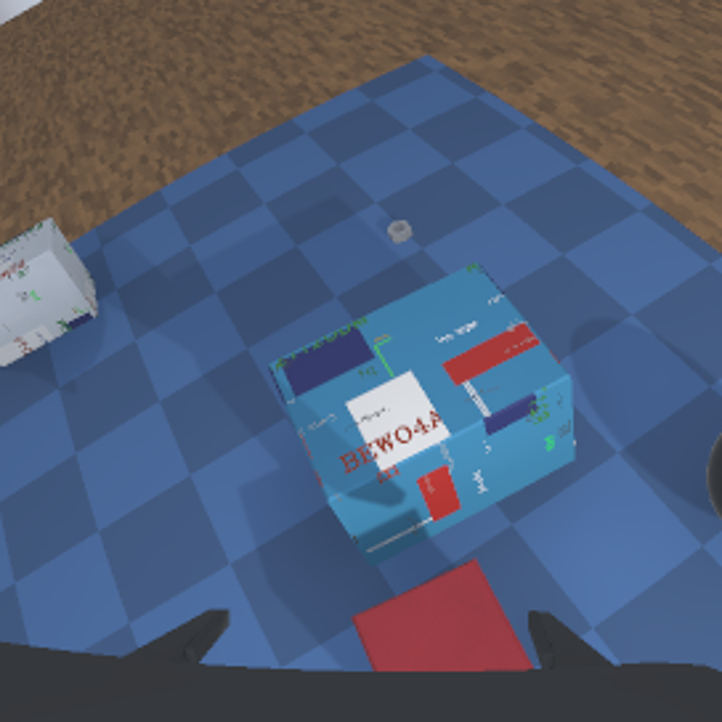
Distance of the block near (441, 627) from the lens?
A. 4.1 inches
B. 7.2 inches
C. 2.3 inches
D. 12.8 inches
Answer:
B
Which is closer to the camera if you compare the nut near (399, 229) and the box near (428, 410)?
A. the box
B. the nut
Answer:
A
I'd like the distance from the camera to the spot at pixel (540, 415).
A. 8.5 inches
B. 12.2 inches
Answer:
A
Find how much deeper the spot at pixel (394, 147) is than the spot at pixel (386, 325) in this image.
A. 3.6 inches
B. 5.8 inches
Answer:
B
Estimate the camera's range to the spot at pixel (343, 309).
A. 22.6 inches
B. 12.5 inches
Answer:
B
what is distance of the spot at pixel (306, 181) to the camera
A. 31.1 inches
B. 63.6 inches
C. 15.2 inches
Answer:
C
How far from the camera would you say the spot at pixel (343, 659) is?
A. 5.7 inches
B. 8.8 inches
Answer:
B
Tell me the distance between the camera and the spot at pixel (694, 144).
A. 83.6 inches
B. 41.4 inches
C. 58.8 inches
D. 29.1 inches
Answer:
C
